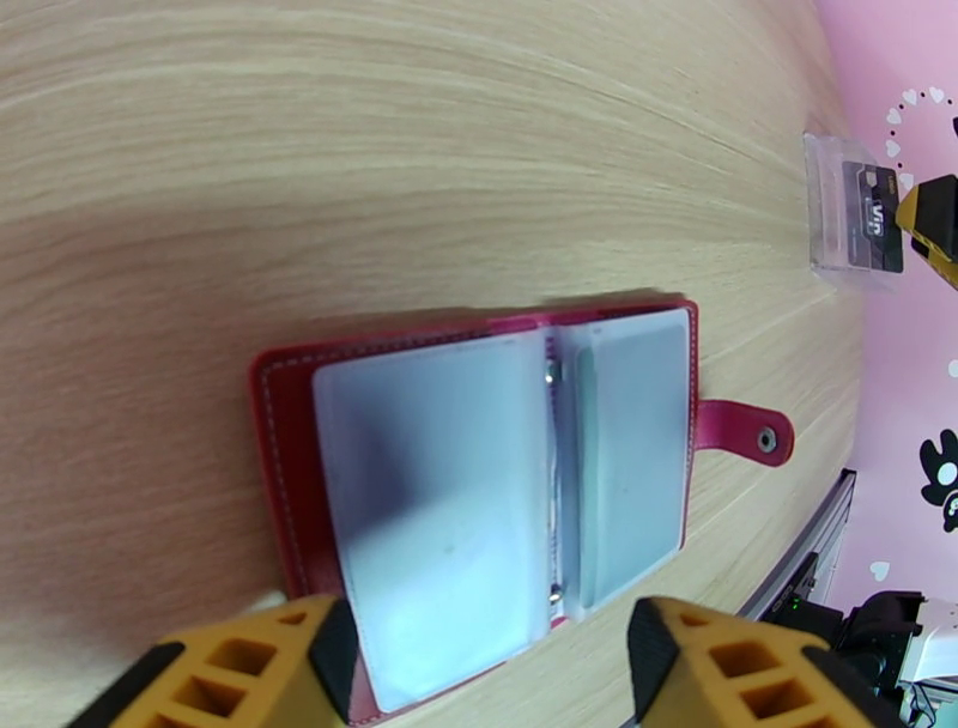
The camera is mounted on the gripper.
What tool-frame translation puts the tip on the card holder at (479, 479)? Report lengths in cm. A rough figure will do.
-> 0 centimetres to the left, then 1 centimetre up, then 3 centimetres forward
